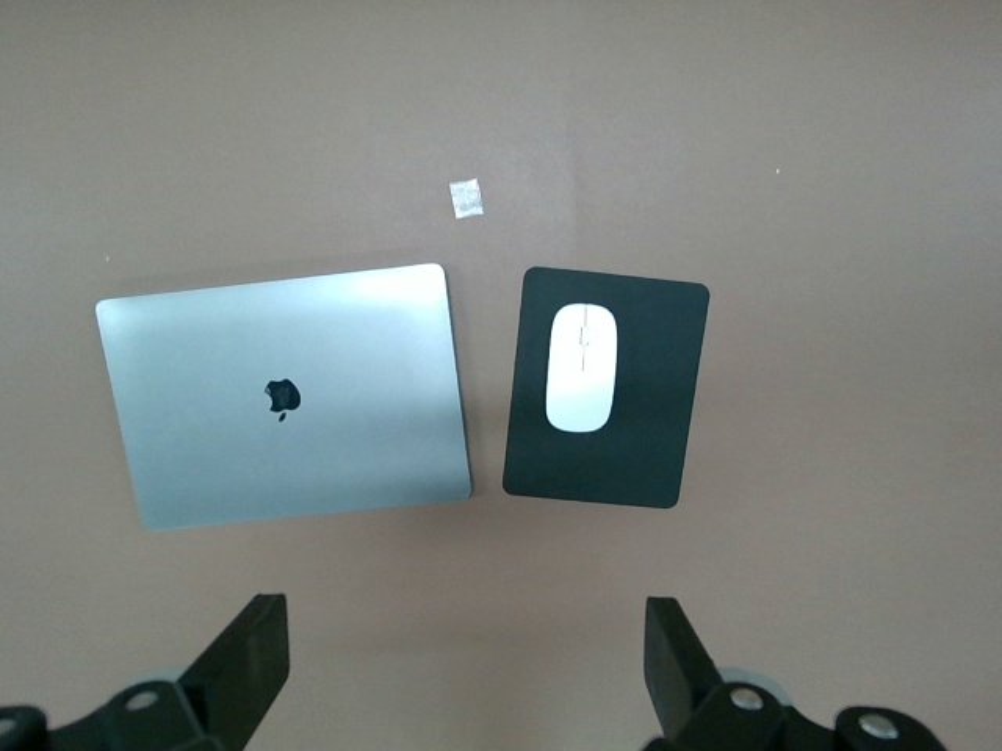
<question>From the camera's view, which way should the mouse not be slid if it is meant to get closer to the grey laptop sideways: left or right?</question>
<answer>right</answer>
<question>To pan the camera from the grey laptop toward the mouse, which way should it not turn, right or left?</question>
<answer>left</answer>
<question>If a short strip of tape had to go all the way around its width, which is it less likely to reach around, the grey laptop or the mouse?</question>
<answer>the grey laptop</answer>
